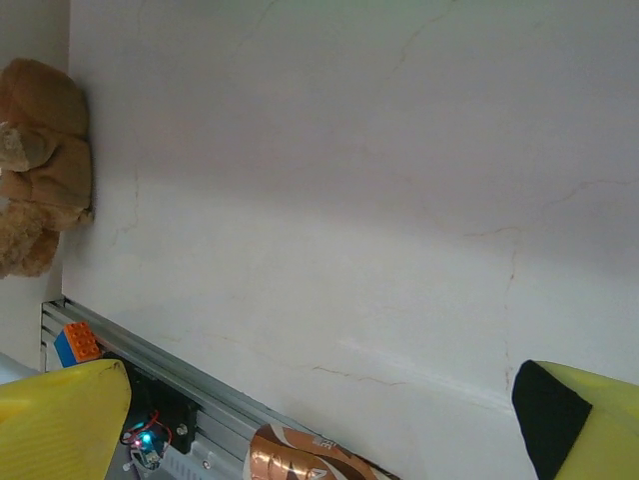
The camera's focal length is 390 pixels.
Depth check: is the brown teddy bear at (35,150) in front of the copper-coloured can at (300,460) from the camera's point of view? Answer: No.
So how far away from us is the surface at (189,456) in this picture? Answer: 492mm.
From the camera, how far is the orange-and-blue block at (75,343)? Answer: 580mm.
